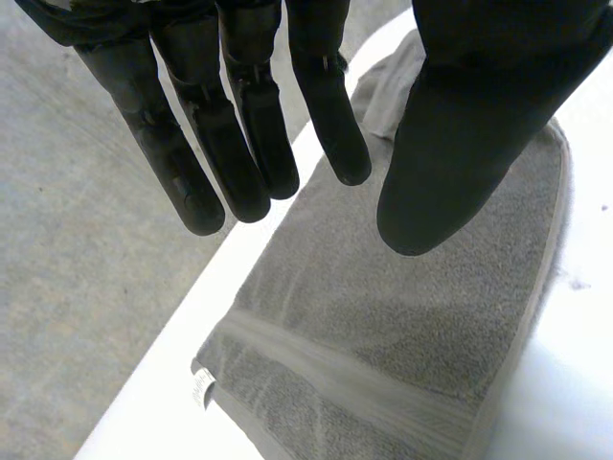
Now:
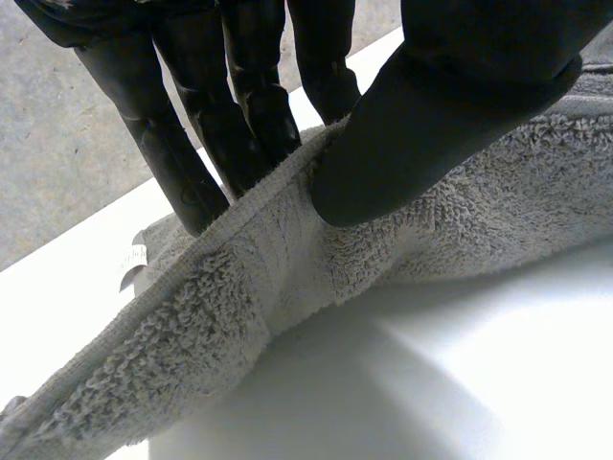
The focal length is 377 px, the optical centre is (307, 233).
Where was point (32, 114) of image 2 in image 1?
[83, 278]
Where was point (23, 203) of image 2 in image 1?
[101, 351]
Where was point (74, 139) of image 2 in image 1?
[121, 283]
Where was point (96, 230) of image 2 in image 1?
[167, 351]
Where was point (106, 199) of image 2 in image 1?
[163, 320]
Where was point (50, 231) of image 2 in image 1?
[129, 365]
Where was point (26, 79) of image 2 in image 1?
[71, 253]
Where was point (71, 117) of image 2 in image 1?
[113, 267]
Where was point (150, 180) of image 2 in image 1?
[192, 290]
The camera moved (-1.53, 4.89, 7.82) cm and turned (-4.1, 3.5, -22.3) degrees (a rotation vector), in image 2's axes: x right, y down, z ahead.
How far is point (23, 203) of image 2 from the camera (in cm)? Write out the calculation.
Same point in image 1: (101, 351)
Lens distortion: small
Without the rotation = (101, 351) rotated by (4.1, -3.5, 22.3) degrees = (48, 234)
Disparity in y = 234 - 203 = 31 px
Pixels from centre = 234 - 233 = 1 px
Depth = (focal length × move down - pixels from centre × move ahead) / disparity = (377 × 4.89 - 1 × 7.82) / 31 = (1843.53 - 7.82) / 31 = 1835.71 / 31 = 59.2 cm
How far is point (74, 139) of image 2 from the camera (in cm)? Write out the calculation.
Same point in image 1: (121, 283)
Lens distortion: small
Without the rotation = (121, 283) rotated by (4.1, -3.5, 22.3) degrees = (92, 177)
Disparity in y = 177 - 139 = 38 px
Pixels from centre = 177 - 233 = -56 px
Depth = (focal length × move down - pixels from centre × move ahead) / disparity = (377 × 4.89 - (-56) × 7.82) / 38 = (1843.53 - (-437.92)) / 38 = 2281.45 / 38 = 60.0 cm
